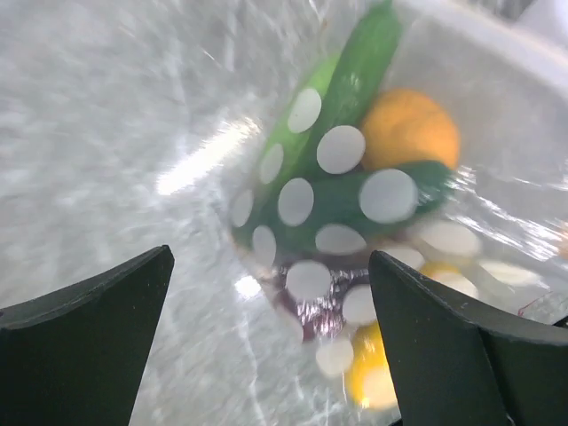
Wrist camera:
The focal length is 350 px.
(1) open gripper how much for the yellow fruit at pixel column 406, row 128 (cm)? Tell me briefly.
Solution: Close to 5.5cm.
